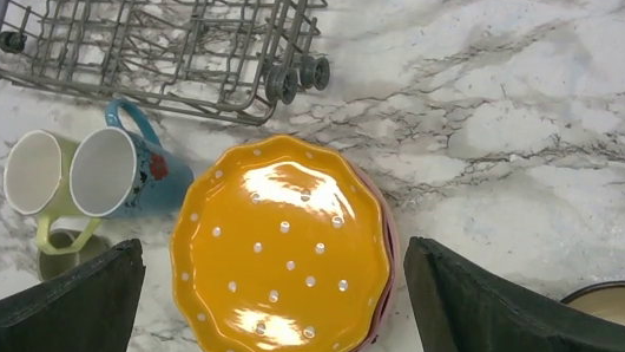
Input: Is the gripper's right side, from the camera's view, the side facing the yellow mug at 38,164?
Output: no
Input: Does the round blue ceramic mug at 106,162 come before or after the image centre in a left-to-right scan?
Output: before
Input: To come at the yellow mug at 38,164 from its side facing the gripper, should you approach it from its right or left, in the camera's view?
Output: right
